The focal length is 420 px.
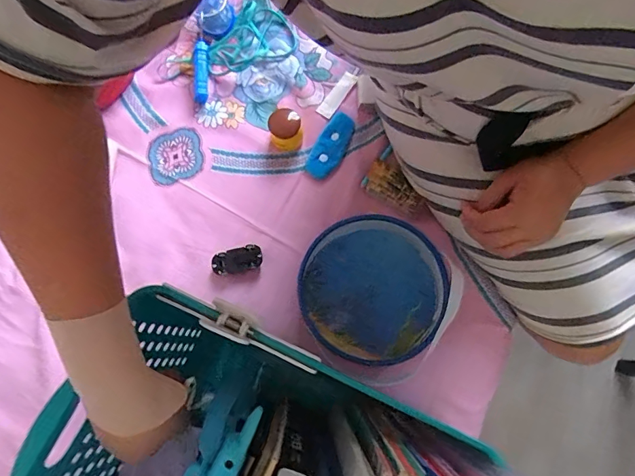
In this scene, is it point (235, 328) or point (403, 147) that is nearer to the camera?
point (235, 328)

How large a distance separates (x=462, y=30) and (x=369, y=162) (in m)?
0.321

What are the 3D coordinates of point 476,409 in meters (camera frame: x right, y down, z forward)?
(0.196, 0.211, 0.516)

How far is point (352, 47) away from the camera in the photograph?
303 millimetres

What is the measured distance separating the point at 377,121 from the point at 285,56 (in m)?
0.181

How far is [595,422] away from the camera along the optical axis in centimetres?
99.9

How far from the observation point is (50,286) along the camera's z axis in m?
0.280

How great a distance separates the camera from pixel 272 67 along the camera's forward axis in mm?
649

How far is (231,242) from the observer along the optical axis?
0.595 m

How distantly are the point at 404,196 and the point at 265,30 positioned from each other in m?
0.350

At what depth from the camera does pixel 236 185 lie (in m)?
0.615

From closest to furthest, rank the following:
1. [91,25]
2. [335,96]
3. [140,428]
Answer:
[91,25], [140,428], [335,96]

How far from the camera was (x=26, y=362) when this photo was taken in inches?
22.03

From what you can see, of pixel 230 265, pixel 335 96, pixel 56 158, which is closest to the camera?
pixel 56 158

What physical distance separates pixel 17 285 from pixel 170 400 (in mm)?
392

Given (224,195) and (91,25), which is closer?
(91,25)

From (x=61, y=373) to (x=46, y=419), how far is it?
0.762 ft

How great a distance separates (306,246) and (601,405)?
91.2 cm

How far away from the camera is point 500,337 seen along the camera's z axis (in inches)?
21.50

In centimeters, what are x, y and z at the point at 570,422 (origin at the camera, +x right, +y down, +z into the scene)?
(60.9, 44.2, 100.6)

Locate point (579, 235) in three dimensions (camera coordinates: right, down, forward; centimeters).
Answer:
(30.6, -0.2, 48.7)

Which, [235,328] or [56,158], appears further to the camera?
[235,328]

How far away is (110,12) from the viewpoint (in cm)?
24.8
